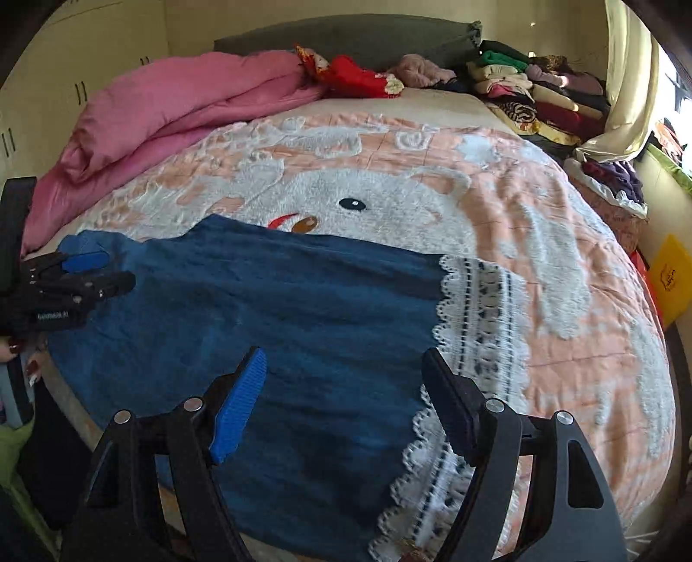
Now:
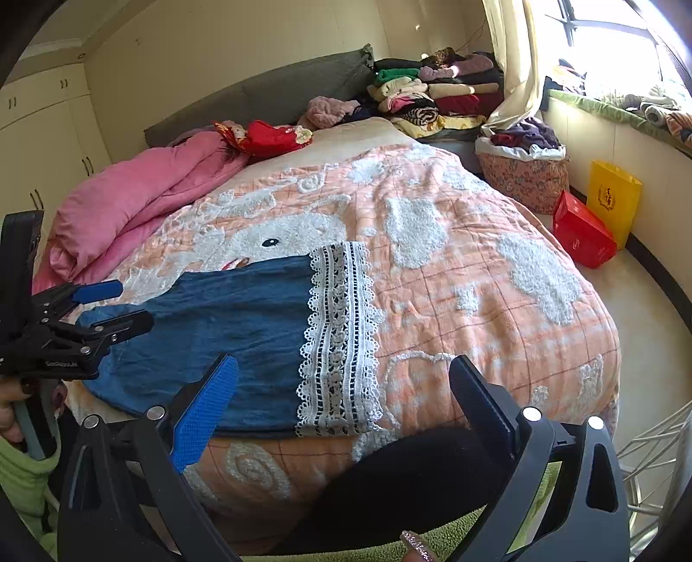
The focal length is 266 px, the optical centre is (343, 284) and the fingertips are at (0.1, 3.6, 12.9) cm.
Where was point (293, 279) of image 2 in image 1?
[402, 295]
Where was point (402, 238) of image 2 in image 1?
[548, 279]
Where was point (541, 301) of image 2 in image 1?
[650, 427]
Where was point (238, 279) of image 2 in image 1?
[301, 259]
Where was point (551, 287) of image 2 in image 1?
[659, 410]
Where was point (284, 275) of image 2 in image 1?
[385, 280]
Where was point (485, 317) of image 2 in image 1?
[609, 435]
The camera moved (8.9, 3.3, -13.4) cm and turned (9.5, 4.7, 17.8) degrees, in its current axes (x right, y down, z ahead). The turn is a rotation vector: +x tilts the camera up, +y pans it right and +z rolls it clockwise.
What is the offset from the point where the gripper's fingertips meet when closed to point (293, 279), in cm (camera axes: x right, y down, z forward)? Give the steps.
In image 1: (402, 295)
Lens distortion: small
Corrected for the turn = (402, 295) rotated by (-9.5, -4.7, -17.8) degrees = (388, 323)
Disparity in x = 388 - 293 = 95 px
Pixels from centre = 388 - 343 = 45 px
Depth = (focal length * move right - pixels from centre * move ahead) / disparity = (266 * 8.9 - 45 * (-13.4)) / 95 = (2367.4 - (-603)) / 95 = 2970.4 / 95 = 31.3 cm
Right of the camera = (x - centre x) * depth / focal length = (293 - 343) * 31.3 / 266 = -5.9 cm
Down from the camera = (y - centre y) * depth / focal length = (279 - 284) * 31.3 / 266 = -0.6 cm
Offset = (right, down, depth) - fingertips = (-5.9, -0.6, 31.3) - (0.1, 3.6, 12.9) = (-6.0, -4.2, 18.4) cm
Is that point where the fingertips would close? no
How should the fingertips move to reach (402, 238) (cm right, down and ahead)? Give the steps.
In image 1: (548, 279)
Lens distortion: too large to triangulate
Depth by eye: about 34.1 cm
Right of the camera: about 7.8 cm
Down from the camera: about -6.0 cm
Offset = (right, down, depth) - fingertips = (7.8, -6.0, 34.1) - (0.1, 3.6, 12.9) = (7.7, -9.6, 21.2) cm
Is that point where the fingertips would close? no
